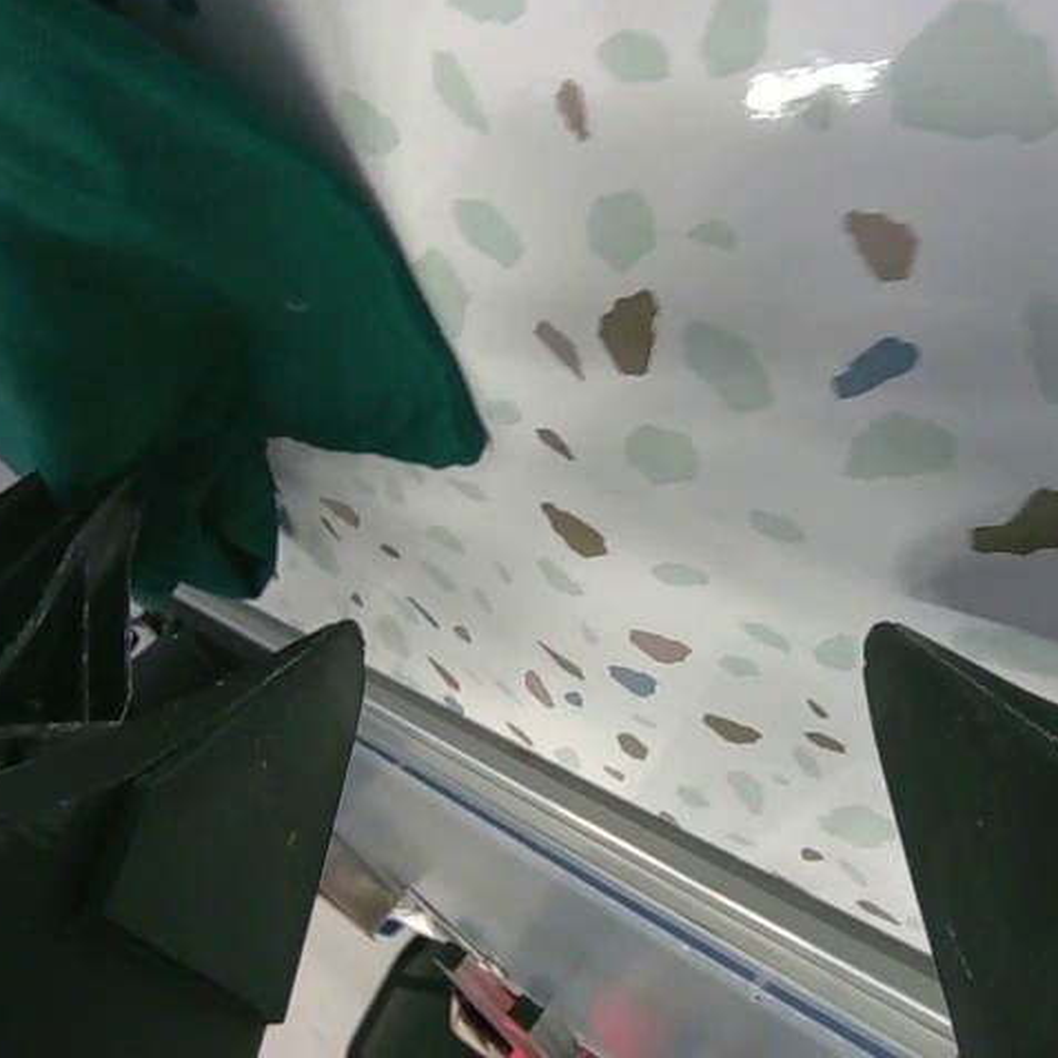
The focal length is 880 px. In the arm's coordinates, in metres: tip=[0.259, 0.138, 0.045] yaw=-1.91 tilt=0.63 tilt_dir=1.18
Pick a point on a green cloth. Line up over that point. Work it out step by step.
Green cloth: at (143, 287)
Spot straight below the gripper: (735, 506)
Offset right in the image ~ -0.140 m
Offset up in the image ~ 0.013 m
Image right, in the arm's axes = (cos(yaw), sin(yaw)) = (cos(-1.91), sin(-1.91)) = (-0.333, -0.943)
Image up, in the arm's axes = (-sin(yaw), cos(yaw)) = (0.943, -0.333)
Move = offset right * image right + offset up * image up = -0.140 * (-0.333, -0.943) + 0.013 * (0.943, -0.333) = (0.059, 0.128) m
Target = tip + move = (0.259, 0.138) + (0.059, 0.128) = (0.318, 0.266) m
Distance to move = sqrt(0.059**2 + 0.128**2) = 0.141 m
Lined up already (within 0.02 m)? 0.141 >= 0.02, so no
